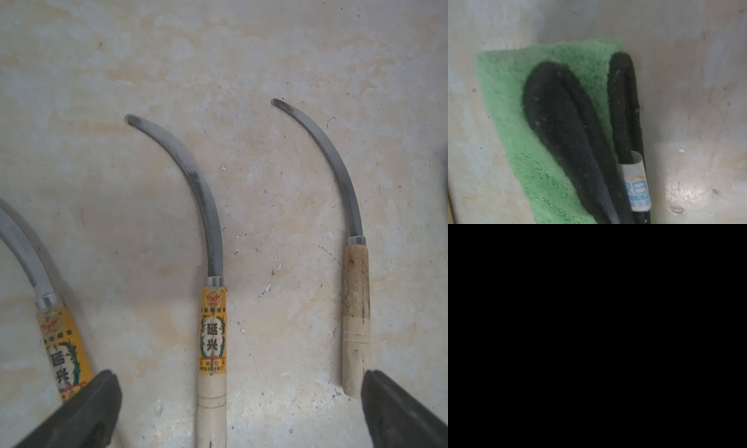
Can you tell me which is farther away, the rag at <559, 202> or point <478, 215>? Answer: point <478, 215>
Give the 3D distance separating point <553, 158> and the rag at <559, 202>. Measure in centimeters. No need to be exact. Answer: 3 cm
Is point <506, 40> at less than 40 cm from the camera? Write 1 for yes and 0 for no. Answer: 1
